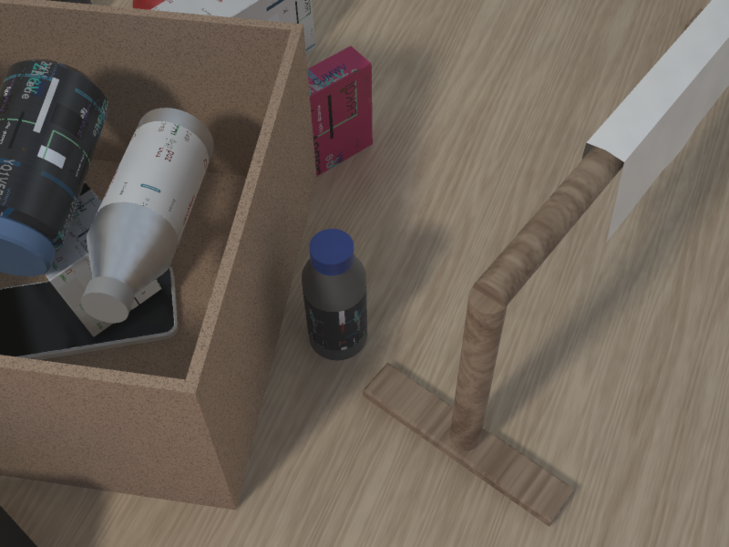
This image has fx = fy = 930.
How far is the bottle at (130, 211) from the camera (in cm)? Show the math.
Actual size ≈ 5.6 cm
Opposite edges: (102, 200), (183, 231)
Apparent size = sqrt((183 - 102)^2 + (231 - 200)^2) = 87 px
Distance from the camera = focal length * actual size / apparent size = 930 * 5.6 / 87 = 59.9 cm
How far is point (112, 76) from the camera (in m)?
0.731
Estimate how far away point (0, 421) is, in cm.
57.3
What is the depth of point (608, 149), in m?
0.551
